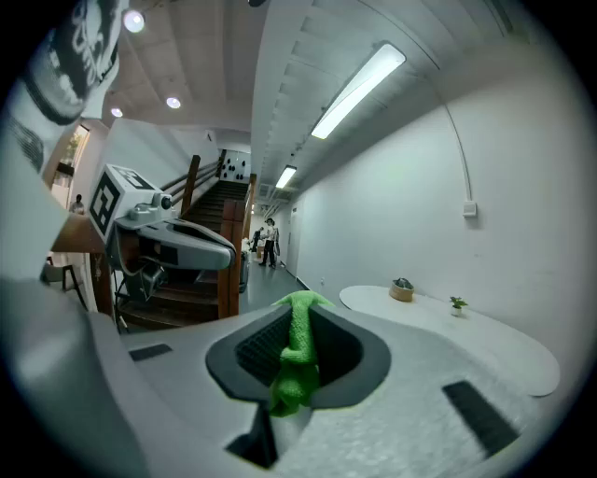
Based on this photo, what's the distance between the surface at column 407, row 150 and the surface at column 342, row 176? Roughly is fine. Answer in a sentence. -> The distance from the surface at column 407, row 150 to the surface at column 342, row 176 is 1.0 meters.
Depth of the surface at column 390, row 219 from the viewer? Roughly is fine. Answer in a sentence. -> By my estimate, the surface at column 390, row 219 is 1.1 meters from the camera.
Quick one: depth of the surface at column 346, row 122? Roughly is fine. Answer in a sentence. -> In this image, the depth of the surface at column 346, row 122 is roughly 1.6 meters.
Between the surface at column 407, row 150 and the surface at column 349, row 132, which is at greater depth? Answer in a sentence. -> Of the surface at column 407, row 150 and the surface at column 349, row 132, the one farther from the camera is the surface at column 349, row 132.
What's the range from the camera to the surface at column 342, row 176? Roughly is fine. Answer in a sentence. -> The surface at column 342, row 176 is at a depth of 1.9 meters.
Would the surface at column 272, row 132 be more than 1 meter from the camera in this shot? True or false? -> True
